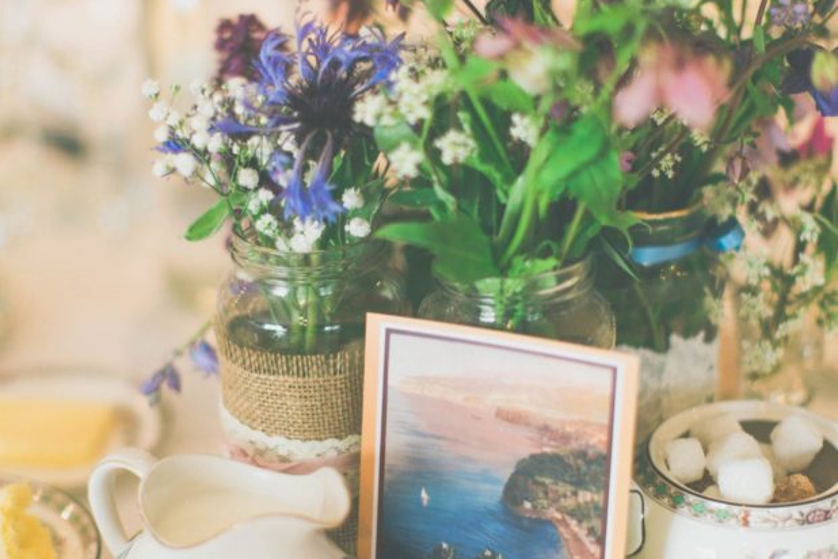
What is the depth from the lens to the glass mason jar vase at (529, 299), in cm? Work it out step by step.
Opposite edges: (423, 299), (616, 332)
Real size across the view ≈ 10.4 cm
Apparent size = √((616 − 423)² + (332 − 299)²) = 196 px
Focal length ≈ 1350 px
Distance = focal length × real size ÷ apparent size = 1350 × 10.4 ÷ 196 = 71.6 cm
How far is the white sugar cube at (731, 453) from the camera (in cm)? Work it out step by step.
Opposite edges: (708, 467), (759, 445)
Real size across the view ≈ 3.1 cm
Apparent size = √((759 − 708)² + (467 − 445)²) = 56 px
Distance = focal length × real size ÷ apparent size = 1350 × 3.1 ÷ 56 = 74.7 cm
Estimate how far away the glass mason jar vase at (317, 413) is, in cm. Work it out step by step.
Opposite edges: (388, 246), (337, 538)
Real size across the view ≈ 16.6 cm
Apparent size = √((388 − 337)² + (538 − 246)²) = 296 px
Distance = focal length × real size ÷ apparent size = 1350 × 16.6 ÷ 296 = 75.7 cm
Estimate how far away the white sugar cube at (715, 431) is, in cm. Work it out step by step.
Opposite edges: (697, 439), (734, 416)
Real size across the view ≈ 2.5 cm
Apparent size = √((734 − 697)² + (439 − 416)²) = 44 px
Distance = focal length × real size ÷ apparent size = 1350 × 2.5 ÷ 44 = 76.7 cm
